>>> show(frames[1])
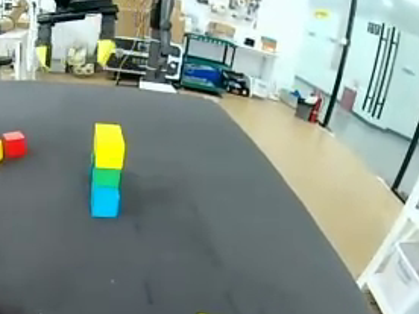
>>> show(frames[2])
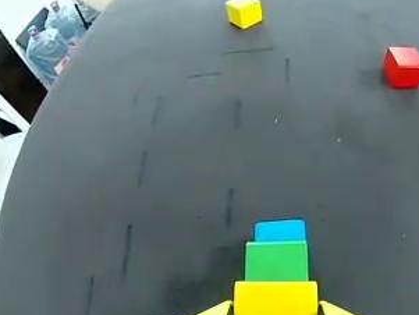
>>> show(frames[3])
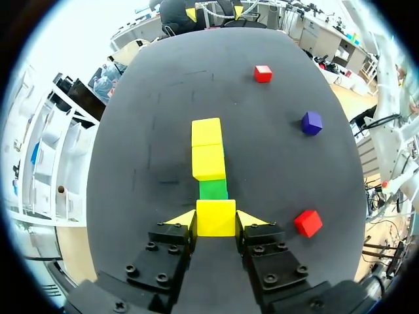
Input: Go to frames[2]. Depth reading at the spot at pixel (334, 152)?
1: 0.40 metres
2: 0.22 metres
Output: 2
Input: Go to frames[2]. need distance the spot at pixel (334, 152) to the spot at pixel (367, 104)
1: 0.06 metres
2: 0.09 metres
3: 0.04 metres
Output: 1
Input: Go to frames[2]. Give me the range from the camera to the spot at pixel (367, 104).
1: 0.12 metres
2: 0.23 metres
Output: 2
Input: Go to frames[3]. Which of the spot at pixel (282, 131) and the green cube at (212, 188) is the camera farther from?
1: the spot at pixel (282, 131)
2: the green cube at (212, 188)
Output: 1
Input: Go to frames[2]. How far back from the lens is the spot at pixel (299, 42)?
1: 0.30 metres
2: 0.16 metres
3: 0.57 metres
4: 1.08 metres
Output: 1
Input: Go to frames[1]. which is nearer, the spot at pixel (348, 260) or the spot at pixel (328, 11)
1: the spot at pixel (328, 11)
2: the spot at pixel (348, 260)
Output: 2
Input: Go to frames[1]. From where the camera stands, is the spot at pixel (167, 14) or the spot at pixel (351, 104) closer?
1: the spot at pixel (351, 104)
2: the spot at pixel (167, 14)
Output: 2
